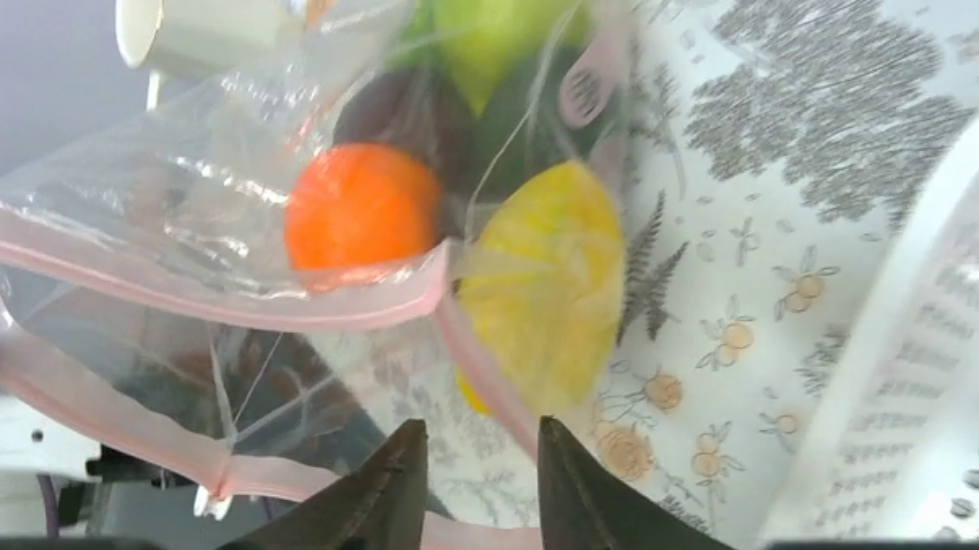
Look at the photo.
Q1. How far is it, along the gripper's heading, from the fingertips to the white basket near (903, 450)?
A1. 37 mm.

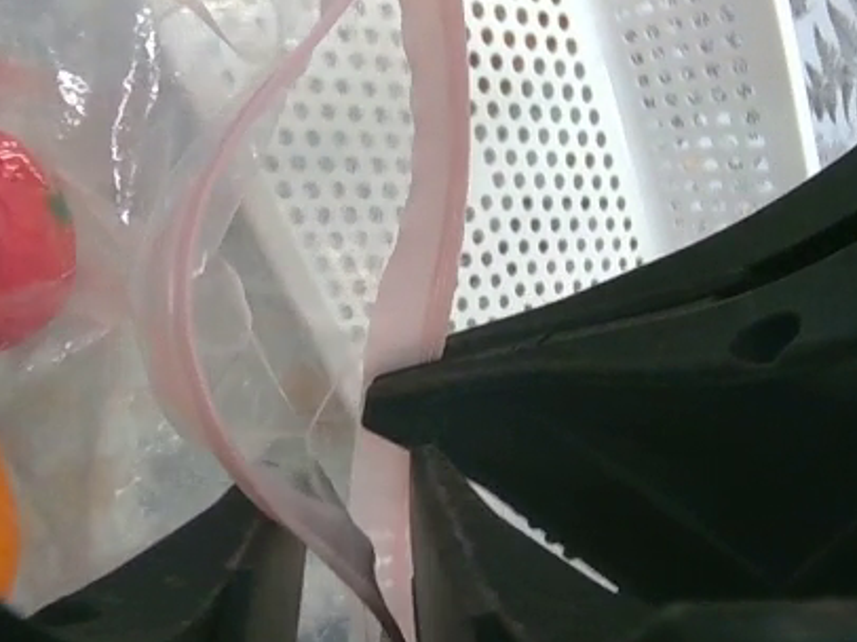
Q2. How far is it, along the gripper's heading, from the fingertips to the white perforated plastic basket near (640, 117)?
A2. 273 mm.

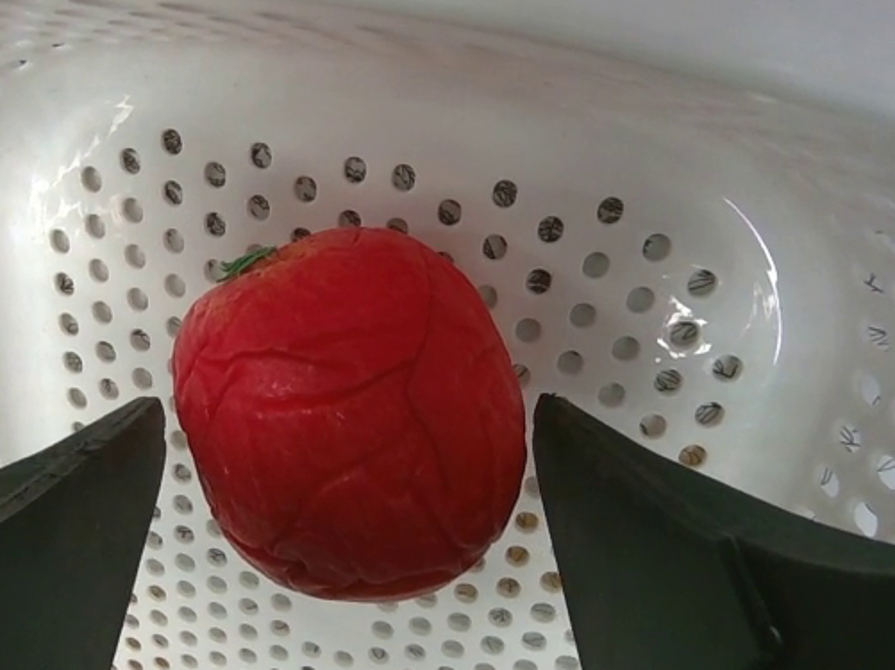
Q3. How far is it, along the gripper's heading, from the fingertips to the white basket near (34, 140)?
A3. 55 mm.

